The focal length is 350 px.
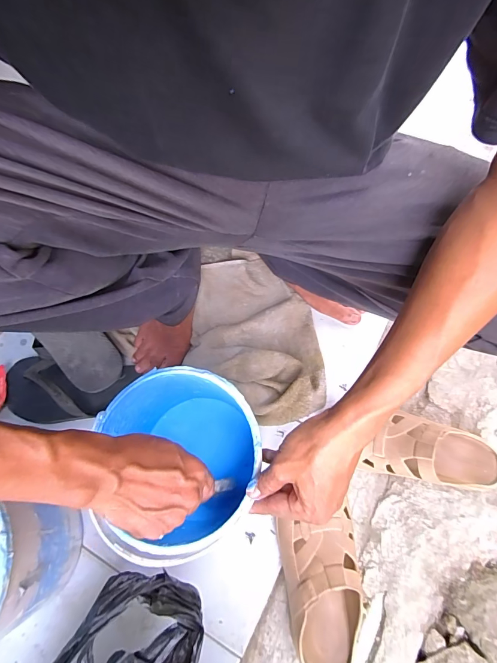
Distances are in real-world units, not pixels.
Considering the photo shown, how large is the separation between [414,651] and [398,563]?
0.109m

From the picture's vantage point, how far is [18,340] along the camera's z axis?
0.611m

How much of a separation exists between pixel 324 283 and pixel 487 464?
33.6cm

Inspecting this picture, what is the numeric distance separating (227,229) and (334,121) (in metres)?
0.141

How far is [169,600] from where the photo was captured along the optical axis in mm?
289

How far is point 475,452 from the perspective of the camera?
49.2 centimetres

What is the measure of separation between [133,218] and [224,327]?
0.273 metres

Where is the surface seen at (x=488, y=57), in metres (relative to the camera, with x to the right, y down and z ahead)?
(0.160, -0.182, 0.234)

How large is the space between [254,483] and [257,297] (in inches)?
12.49

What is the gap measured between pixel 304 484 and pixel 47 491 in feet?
0.647

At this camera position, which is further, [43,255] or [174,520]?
[174,520]

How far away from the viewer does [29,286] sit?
10.29 inches

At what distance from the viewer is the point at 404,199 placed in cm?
33.3

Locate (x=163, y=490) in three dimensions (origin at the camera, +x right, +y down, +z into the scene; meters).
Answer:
(-0.074, 0.137, 0.303)

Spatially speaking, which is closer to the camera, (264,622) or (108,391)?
(264,622)

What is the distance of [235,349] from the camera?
0.561 metres

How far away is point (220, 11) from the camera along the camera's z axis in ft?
0.590

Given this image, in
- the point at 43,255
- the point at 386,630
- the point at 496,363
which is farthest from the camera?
the point at 496,363

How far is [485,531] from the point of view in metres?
0.501

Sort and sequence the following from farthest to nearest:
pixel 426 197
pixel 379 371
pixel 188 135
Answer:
pixel 426 197 > pixel 379 371 > pixel 188 135

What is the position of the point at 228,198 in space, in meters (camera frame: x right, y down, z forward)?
(-0.019, -0.125, 0.329)

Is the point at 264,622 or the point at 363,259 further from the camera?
the point at 264,622

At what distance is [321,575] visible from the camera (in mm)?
413
